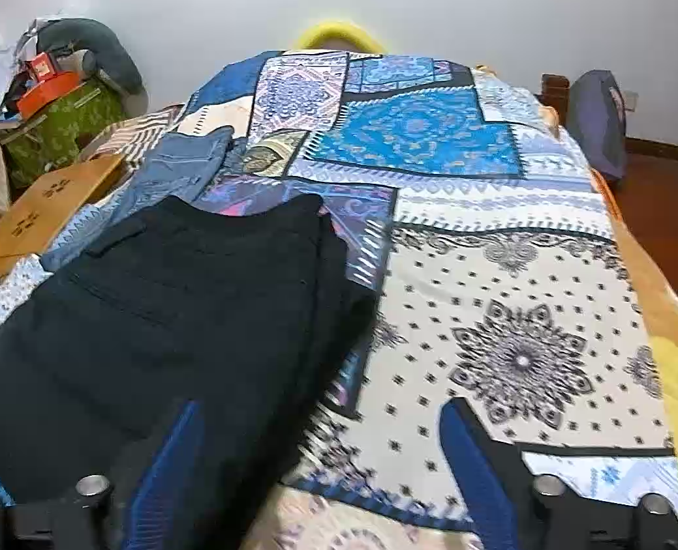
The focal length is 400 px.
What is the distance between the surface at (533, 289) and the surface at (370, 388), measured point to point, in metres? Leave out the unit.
0.167
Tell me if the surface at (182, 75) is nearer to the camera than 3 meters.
Yes
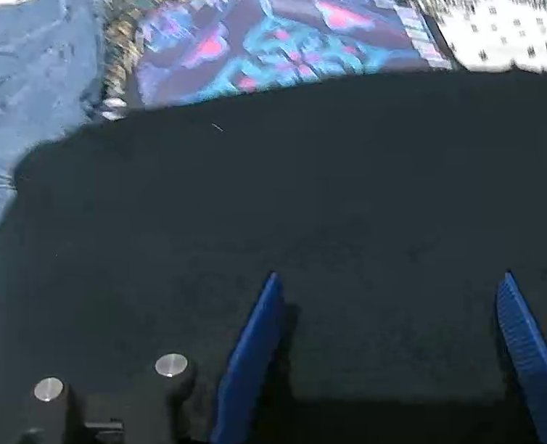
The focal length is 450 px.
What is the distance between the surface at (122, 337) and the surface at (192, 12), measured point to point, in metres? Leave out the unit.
0.224
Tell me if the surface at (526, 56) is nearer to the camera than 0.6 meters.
Yes
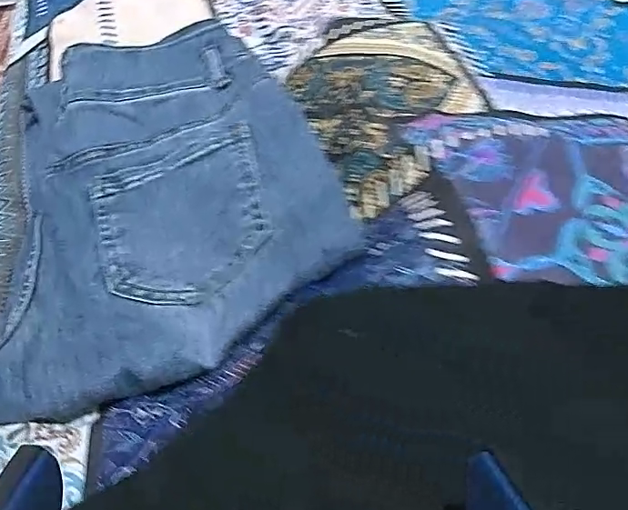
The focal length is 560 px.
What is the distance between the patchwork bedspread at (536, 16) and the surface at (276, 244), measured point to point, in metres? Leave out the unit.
0.351
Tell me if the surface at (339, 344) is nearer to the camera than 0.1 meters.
No
